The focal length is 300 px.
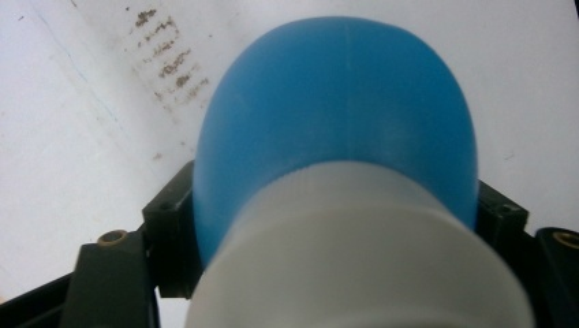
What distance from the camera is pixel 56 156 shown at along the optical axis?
8.87 inches

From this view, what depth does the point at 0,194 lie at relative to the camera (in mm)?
238

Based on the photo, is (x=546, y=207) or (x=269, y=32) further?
(x=546, y=207)

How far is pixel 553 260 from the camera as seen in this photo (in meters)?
0.076

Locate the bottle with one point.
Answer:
(335,137)

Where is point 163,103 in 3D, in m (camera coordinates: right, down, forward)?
(-0.089, -0.043, 0.208)

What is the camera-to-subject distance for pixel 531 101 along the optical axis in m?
0.196

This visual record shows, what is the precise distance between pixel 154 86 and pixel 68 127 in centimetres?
7.6

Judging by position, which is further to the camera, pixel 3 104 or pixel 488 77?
pixel 3 104

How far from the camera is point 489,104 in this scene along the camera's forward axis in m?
0.197

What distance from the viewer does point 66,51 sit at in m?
0.201

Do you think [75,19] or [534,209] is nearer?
[75,19]

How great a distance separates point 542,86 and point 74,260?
38.2cm

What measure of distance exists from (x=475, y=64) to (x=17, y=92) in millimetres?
318

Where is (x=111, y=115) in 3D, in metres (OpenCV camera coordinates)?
(-0.129, -0.035, 0.213)

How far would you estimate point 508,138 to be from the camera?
20.4 cm

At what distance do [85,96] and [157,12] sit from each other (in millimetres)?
80

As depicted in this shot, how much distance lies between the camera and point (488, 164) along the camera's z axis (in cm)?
21.0
